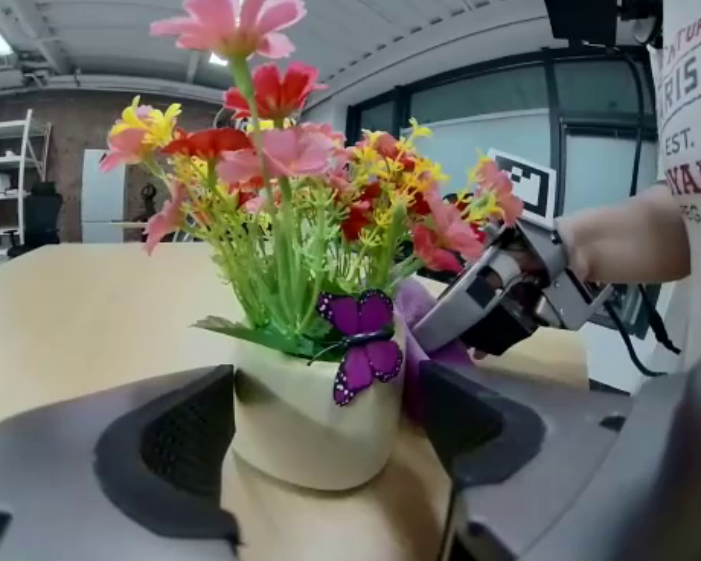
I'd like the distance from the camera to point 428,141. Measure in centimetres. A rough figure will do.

230 centimetres

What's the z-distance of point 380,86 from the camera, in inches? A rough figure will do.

94 inches

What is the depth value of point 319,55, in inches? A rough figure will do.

82 inches

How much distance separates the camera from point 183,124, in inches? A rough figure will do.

97 inches

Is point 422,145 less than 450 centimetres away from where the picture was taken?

yes

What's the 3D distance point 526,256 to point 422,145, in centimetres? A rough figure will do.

278 centimetres

